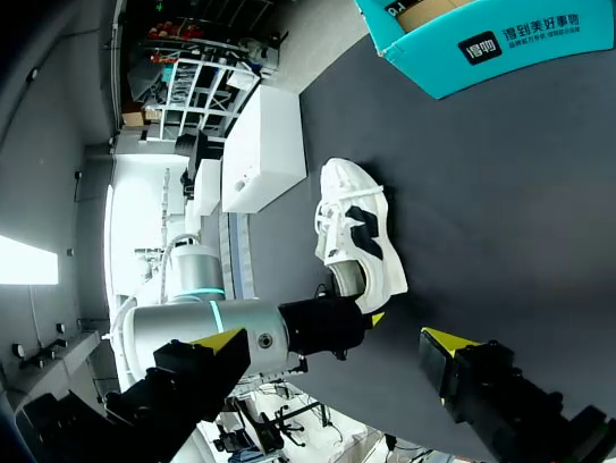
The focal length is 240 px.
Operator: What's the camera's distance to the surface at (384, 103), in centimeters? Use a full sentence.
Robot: From the viewpoint of this photo, the surface at (384, 103) is 42.1 centimeters away.
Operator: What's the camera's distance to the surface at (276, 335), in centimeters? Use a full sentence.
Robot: From the viewpoint of this photo, the surface at (276, 335) is 24.4 centimeters away.
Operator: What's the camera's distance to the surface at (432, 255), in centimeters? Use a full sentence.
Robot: From the viewpoint of this photo, the surface at (432, 255) is 34.4 centimeters away.
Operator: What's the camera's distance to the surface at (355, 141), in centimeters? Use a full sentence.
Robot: From the viewpoint of this photo, the surface at (355, 141) is 49.2 centimeters away.
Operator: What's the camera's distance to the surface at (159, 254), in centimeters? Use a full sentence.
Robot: From the viewpoint of this photo, the surface at (159, 254) is 148.7 centimeters away.
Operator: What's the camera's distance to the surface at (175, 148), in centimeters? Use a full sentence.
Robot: From the viewpoint of this photo, the surface at (175, 148) is 393.0 centimeters away.
